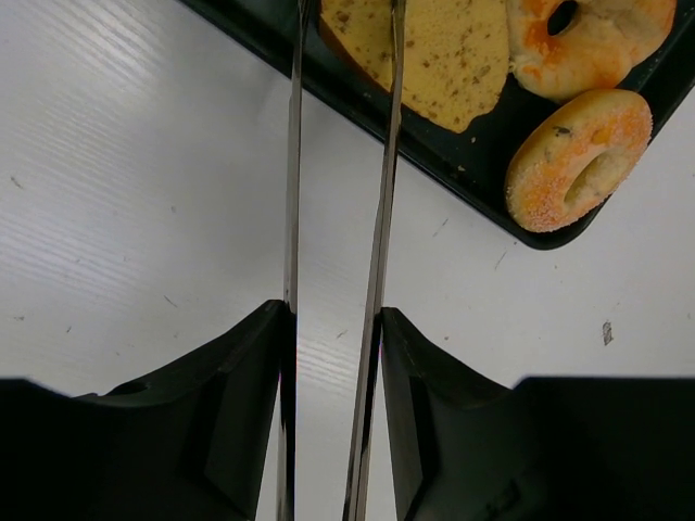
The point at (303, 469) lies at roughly 35 centimeters from the camera.
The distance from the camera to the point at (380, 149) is 25 centimeters.
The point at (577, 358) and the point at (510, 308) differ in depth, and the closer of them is the point at (510, 308).
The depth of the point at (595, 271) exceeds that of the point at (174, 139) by 15 centimeters.
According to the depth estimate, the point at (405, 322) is 12 centimeters from the camera.
